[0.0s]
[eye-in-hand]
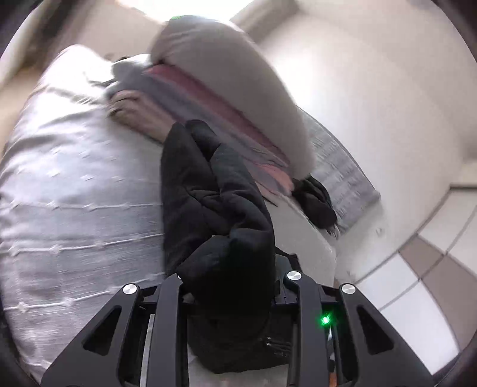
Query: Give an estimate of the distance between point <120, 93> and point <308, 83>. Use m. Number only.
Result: 2.156
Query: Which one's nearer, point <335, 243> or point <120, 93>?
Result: point <120, 93>
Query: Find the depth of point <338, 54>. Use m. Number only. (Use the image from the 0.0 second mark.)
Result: 1.615
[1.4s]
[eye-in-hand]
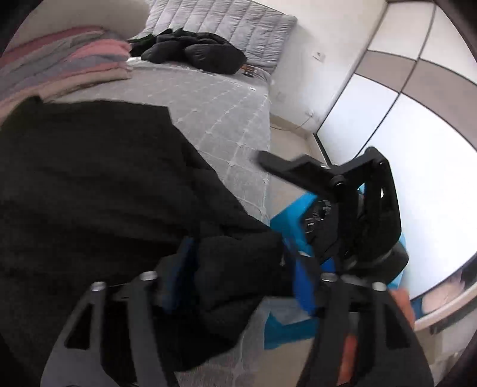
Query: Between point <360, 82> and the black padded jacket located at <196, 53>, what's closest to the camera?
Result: black padded jacket located at <196, 53>
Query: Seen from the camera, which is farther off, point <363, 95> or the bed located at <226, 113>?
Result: point <363, 95>
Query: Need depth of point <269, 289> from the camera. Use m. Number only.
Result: 0.114
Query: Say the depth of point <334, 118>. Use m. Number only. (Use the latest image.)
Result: 1.447
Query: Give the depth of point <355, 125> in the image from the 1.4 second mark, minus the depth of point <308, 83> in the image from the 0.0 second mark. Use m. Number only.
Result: -0.722
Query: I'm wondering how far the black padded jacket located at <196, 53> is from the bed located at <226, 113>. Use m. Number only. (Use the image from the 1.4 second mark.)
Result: 0.656
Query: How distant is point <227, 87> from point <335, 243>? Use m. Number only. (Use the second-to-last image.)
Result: 1.474
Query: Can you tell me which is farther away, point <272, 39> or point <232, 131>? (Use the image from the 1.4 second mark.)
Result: point <272, 39>
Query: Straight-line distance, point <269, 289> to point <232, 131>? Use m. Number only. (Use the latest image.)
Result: 0.369
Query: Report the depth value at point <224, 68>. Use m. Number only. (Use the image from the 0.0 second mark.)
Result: 0.485
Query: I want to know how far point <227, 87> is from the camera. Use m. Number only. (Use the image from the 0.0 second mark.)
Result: 0.540
